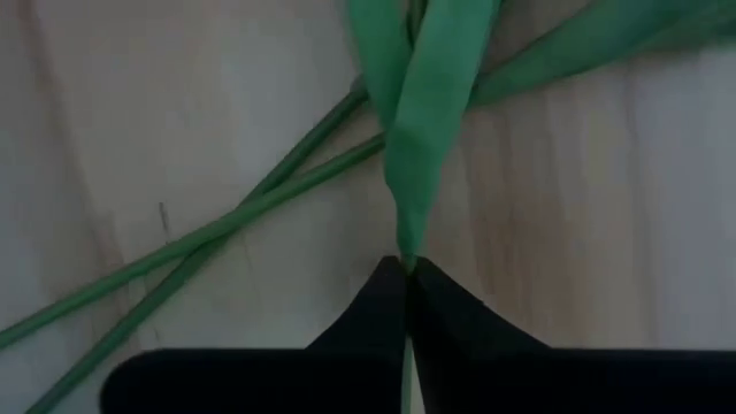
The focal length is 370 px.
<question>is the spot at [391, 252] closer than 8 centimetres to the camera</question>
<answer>no</answer>
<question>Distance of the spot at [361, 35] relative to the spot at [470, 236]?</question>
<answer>6.6 centimetres</answer>
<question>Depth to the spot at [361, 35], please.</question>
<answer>10.0 centimetres</answer>
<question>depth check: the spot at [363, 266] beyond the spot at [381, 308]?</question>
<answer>yes</answer>
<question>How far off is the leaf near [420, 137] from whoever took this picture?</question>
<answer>9.9 centimetres</answer>
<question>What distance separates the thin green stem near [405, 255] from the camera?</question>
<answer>10.8 centimetres</answer>
